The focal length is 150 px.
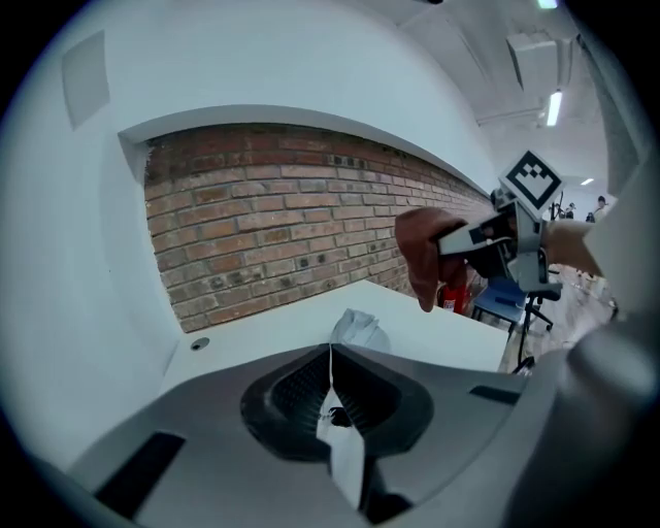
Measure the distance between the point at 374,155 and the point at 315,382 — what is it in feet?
3.086

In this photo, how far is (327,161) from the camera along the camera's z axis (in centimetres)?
59.5

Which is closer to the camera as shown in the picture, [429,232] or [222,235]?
[429,232]

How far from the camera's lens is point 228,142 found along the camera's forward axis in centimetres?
40.4

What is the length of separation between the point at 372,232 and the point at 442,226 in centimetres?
60.7

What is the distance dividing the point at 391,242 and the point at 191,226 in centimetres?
92.4

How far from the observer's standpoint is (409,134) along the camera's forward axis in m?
0.619

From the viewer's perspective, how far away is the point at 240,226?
484 millimetres

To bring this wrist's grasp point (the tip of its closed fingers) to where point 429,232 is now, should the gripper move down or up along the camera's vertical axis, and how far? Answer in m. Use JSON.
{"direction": "up", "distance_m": 0.099}

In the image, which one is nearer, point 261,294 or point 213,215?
point 213,215

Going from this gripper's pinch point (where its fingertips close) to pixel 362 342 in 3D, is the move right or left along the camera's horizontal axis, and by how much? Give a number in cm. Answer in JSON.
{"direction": "right", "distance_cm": 5.2}

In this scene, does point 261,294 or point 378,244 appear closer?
point 261,294

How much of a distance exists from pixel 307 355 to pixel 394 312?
1.472ft

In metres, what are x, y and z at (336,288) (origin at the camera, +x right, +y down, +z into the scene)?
(0.030, 0.103, 0.716)

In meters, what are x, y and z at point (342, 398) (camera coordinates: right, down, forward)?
(0.009, 0.091, 0.089)

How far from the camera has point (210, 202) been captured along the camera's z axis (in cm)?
42.4

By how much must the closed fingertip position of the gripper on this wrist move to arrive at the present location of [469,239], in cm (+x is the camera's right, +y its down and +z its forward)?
(16.7, -8.6, 4.7)

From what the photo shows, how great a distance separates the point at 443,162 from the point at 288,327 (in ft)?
4.614

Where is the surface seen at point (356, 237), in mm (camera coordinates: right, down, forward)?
(123, -134, 728)

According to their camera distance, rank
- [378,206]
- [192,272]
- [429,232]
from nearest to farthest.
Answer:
[429,232], [192,272], [378,206]

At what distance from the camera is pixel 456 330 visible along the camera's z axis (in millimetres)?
328

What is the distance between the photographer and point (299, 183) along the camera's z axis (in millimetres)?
558

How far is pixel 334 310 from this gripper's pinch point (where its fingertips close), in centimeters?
43.1

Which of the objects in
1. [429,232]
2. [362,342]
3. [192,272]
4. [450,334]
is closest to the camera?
[429,232]

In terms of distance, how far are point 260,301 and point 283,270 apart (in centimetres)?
14.7

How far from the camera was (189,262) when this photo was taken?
1.368 ft

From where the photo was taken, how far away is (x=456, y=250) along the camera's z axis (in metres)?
0.174
